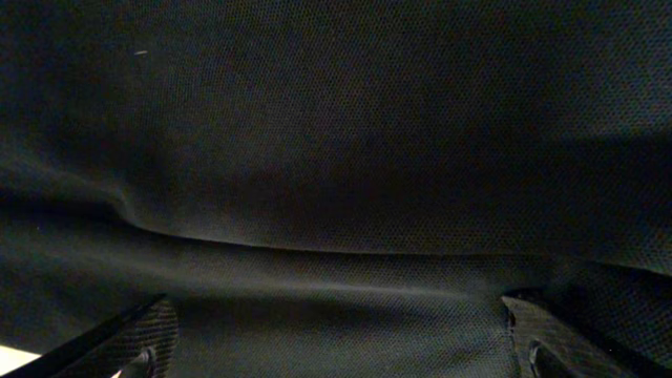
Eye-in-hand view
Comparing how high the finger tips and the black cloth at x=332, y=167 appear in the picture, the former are lower.
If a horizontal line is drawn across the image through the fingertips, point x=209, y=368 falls below it.
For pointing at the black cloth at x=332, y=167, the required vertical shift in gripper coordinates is up.
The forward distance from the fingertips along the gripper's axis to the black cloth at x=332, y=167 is 20 mm.
